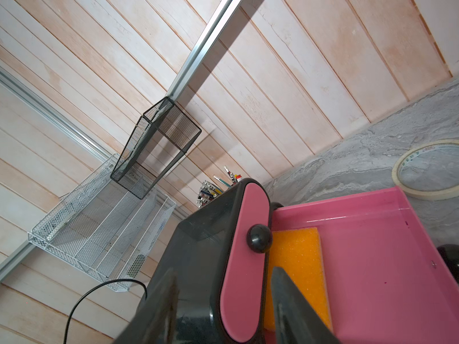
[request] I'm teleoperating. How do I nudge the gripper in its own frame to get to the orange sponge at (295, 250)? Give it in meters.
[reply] 0.093 to the right, 0.120 down and 0.126 forward
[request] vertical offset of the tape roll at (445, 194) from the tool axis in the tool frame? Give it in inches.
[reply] 1.8 down
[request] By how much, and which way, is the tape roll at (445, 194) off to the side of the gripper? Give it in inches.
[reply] 10.7 to the right
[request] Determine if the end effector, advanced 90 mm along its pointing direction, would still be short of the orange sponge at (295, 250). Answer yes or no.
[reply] yes
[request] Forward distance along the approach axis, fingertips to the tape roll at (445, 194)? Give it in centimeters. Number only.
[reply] 14.2
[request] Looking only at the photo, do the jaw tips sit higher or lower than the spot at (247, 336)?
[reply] higher
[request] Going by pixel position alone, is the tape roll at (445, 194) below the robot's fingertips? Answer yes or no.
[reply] no
